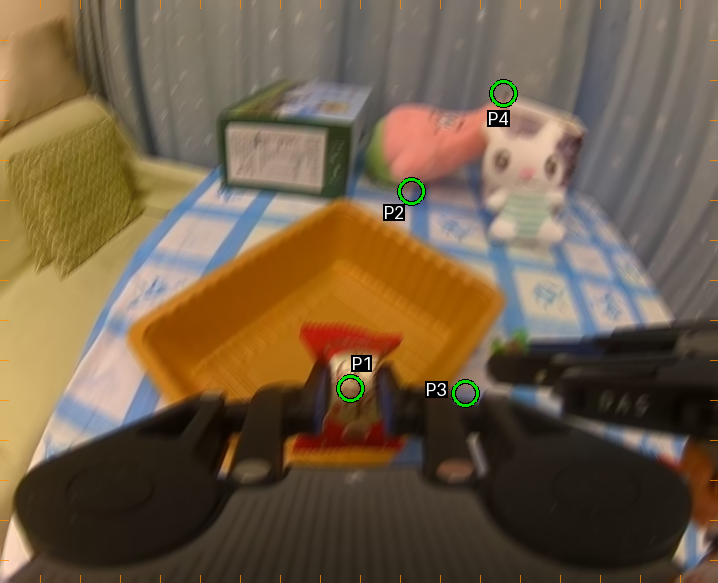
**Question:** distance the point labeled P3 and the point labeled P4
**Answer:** About 598 millimetres.

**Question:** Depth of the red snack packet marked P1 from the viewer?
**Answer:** About 143 millimetres.

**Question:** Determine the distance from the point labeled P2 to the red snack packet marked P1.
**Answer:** About 483 millimetres.

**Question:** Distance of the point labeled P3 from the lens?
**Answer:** About 311 millimetres.

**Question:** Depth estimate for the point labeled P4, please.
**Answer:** About 580 millimetres.

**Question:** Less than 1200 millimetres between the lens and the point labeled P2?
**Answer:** Yes.

